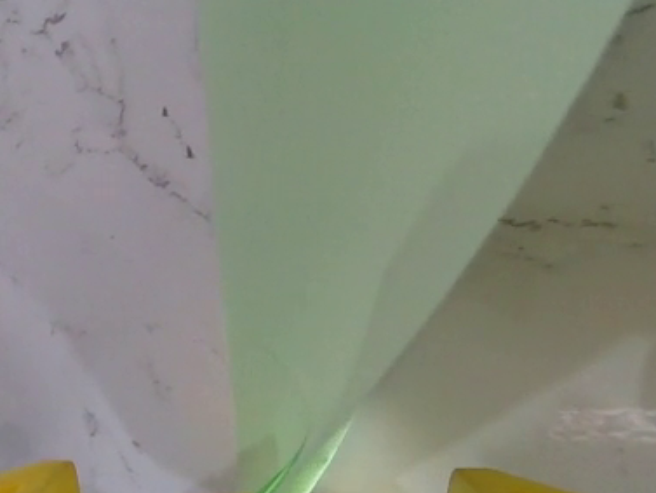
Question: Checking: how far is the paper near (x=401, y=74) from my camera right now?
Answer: About 107 millimetres.

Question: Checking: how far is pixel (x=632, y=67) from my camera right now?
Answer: About 88 millimetres.

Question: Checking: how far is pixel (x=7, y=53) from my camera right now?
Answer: About 172 millimetres.

